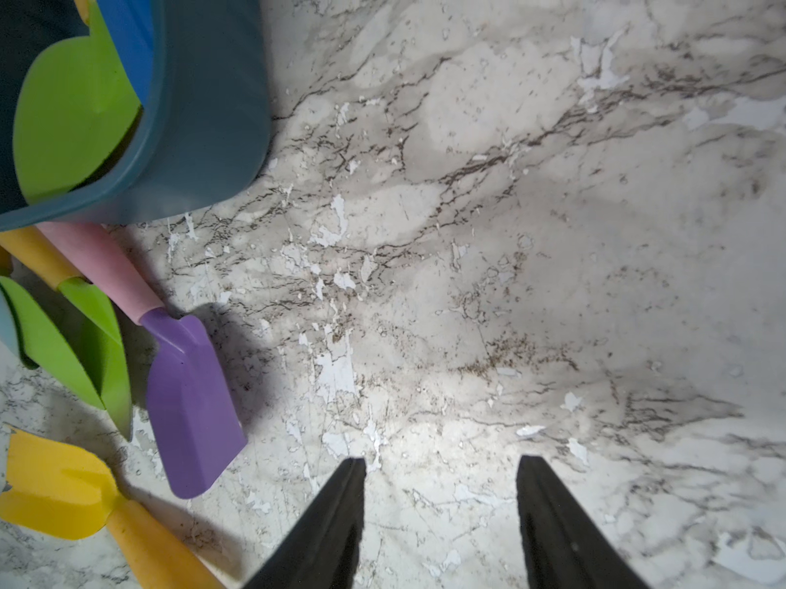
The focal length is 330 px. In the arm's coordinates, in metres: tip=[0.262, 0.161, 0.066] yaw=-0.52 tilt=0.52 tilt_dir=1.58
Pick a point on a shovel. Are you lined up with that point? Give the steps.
Shovel: pixel (62, 499)
Going straight down, the gripper lands at: (472, 406)
Offset right in the picture ≈ -0.295 m
Offset up in the picture ≈ -0.091 m
Picture right, in the arm's axes = (cos(yaw), sin(yaw)) = (cos(-0.52), sin(-0.52)) = (0.868, -0.497)
Picture up, in the arm's axes = (-sin(yaw), cos(yaw)) = (0.497, 0.868)
Move = offset right × picture right + offset up × picture up = -0.295 × (0.868, -0.497) + (-0.091) × (0.497, 0.868) = (-0.301, 0.068) m
New position = tip + move = (0.262, 0.161) + (-0.301, 0.068) = (-0.039, 0.229) m
Length of the move = √((-0.301)² + 0.068²) = 0.309 m
Lined up (within 0.02 m)? 0.309 ≥ 0.02, so no
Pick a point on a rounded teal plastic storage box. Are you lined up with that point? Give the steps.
Rounded teal plastic storage box: pixel (196, 152)
Going straight down, the gripper lands at: (472, 406)
Offset right in the picture ≈ -0.108 m
Offset up in the picture ≈ 0.103 m
Picture right, in the arm's axes = (cos(yaw), sin(yaw)) = (cos(-0.52), sin(-0.52)) = (0.868, -0.497)
Picture up, in the arm's axes = (-sin(yaw), cos(yaw)) = (0.497, 0.868)
Move = offset right × picture right + offset up × picture up = -0.108 × (0.868, -0.497) + 0.103 × (0.497, 0.868) = (-0.043, 0.143) m
New position = tip + move = (0.262, 0.161) + (-0.043, 0.143) = (0.219, 0.304) m
Length of the move = √((-0.043)² + 0.143²) = 0.149 m
Lined up (within 0.02 m)? 0.149 ≥ 0.02, so no
